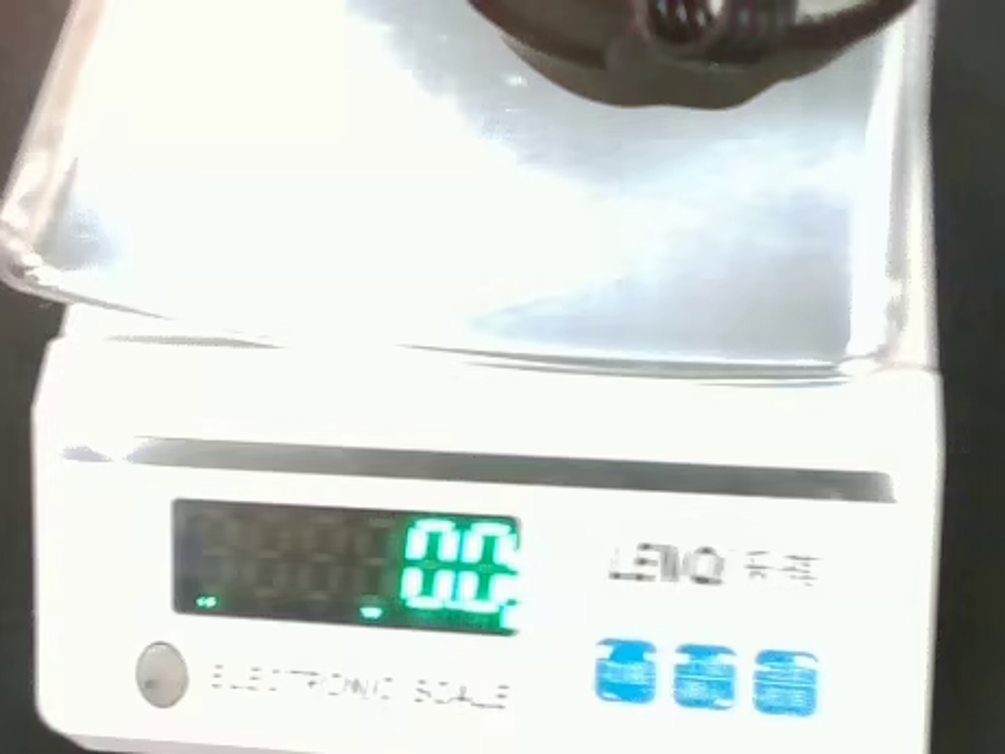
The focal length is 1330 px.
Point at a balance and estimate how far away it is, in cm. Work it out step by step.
Pixel: (482, 436)
Opposite edges: (33, 408), (940, 408)
Apparent size = 940 - 33 = 907 px
Real size ~ 18.9 cm
Distance from the camera = focal length * real size / apparent size = 1330 * 18.9 / 907 = 27.7 cm
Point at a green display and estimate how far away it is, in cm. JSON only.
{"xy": [456, 572], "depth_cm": 27.8}
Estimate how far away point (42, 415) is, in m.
0.289
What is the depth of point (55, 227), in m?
0.290
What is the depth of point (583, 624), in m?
0.275
